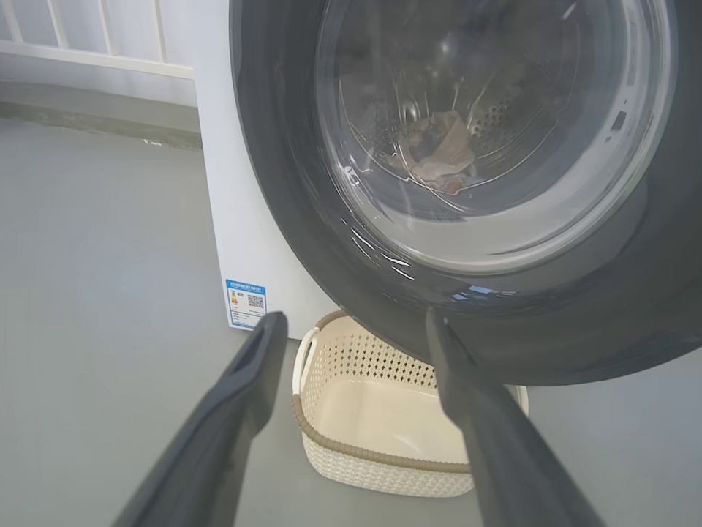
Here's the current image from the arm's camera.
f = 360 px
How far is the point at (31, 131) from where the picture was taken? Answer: 116.0 cm
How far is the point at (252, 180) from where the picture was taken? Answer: 45.0 cm
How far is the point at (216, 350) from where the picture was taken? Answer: 62.3 cm
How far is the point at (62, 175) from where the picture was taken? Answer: 98.6 cm
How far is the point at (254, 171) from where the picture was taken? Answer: 40.8 cm
